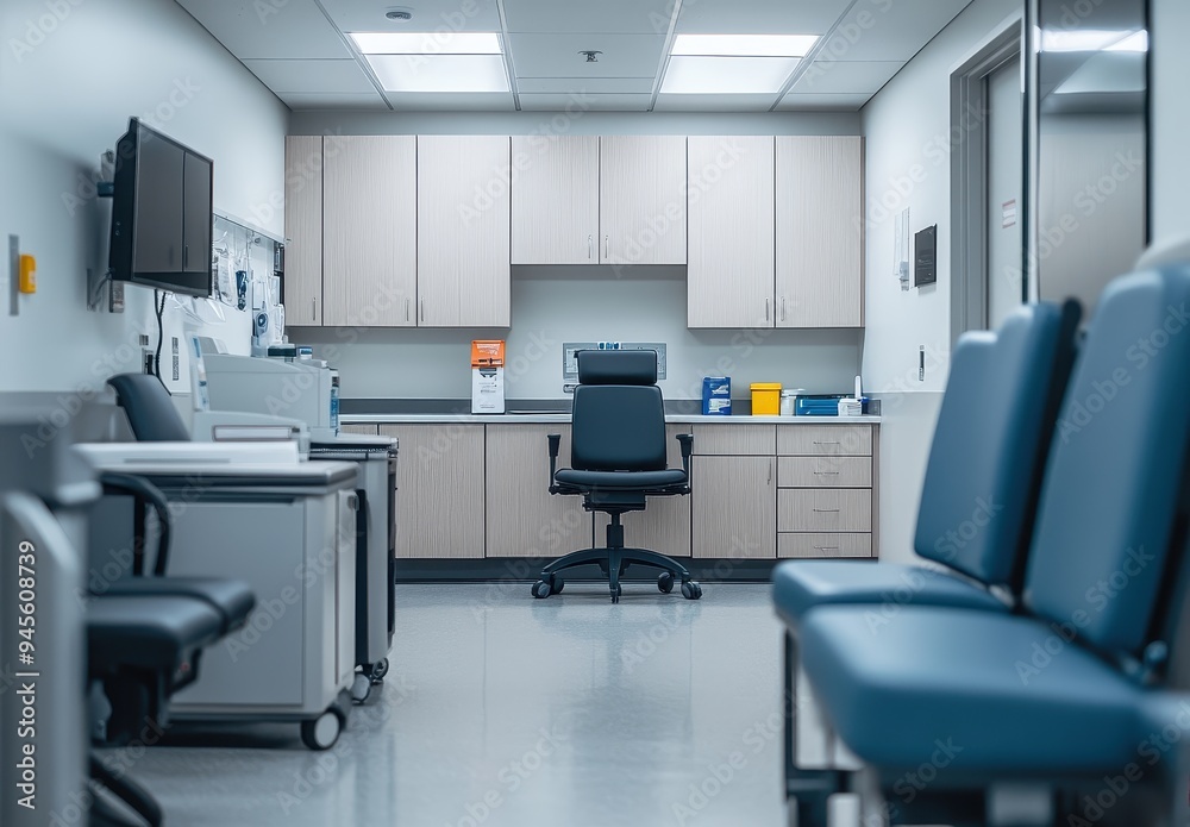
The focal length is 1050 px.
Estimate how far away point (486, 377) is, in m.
5.64
